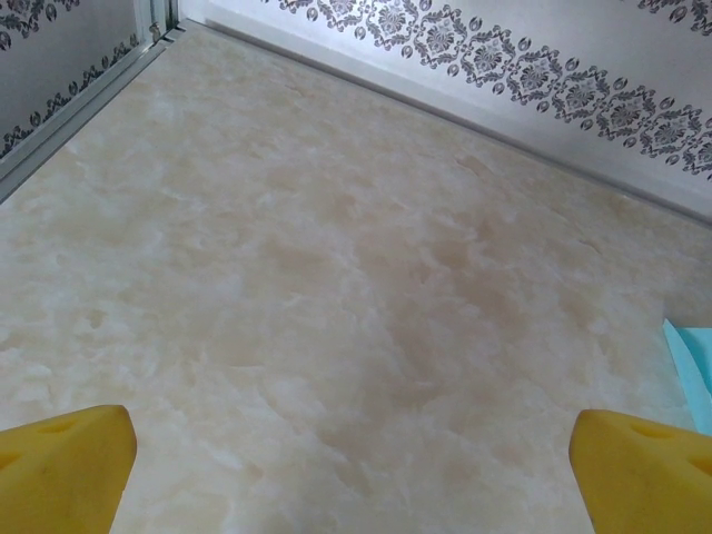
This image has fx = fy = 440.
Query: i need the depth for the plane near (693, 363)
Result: 14.9 inches
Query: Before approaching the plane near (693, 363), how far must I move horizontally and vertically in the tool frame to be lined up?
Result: right 11.7 inches / down 6.5 inches
